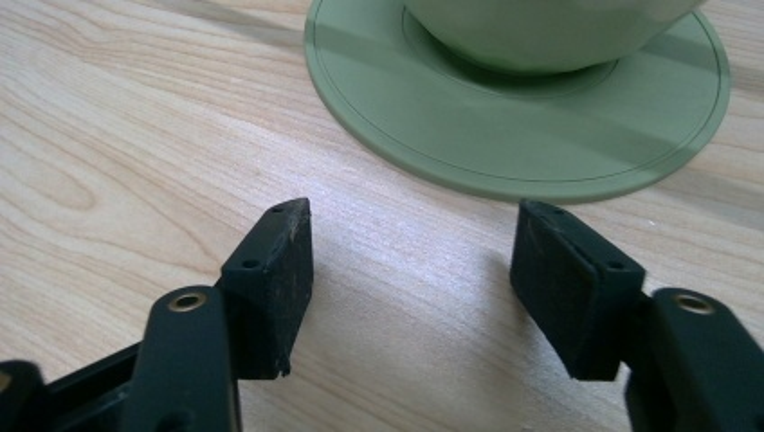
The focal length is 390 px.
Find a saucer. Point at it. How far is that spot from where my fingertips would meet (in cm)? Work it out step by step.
Where the fingertips would meet: pixel (412, 238), depth ≈ 11.2 cm
Saucer: pixel (577, 135), depth ≈ 12.6 cm
Ahead = object depth − fingertip depth = 12.6 − 11.2 = 1.4 cm
Right of the fingertips ≈ 5.5 cm
Down from the fingertips ≈ -3.2 cm
Straight-line distance = √(ahead² + right² + down²) = √(1.4² + 5.5² + (-3.2)²) = 6.5 cm
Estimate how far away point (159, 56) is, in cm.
15.2
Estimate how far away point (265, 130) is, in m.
0.133
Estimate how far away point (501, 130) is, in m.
0.127
